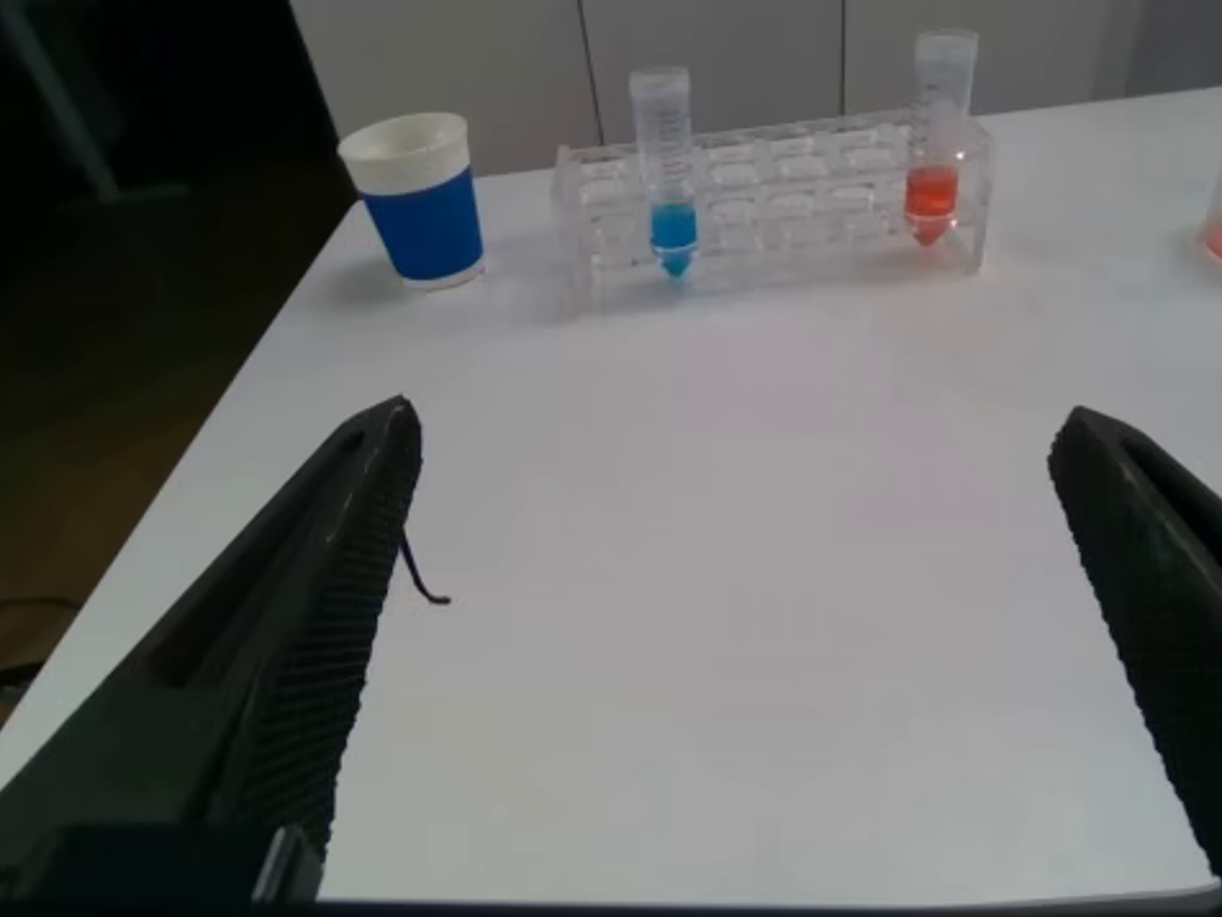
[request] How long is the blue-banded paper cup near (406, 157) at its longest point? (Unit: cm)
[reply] 11.0
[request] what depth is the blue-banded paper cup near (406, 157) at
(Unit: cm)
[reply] 47.1
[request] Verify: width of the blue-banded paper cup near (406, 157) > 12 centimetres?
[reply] No
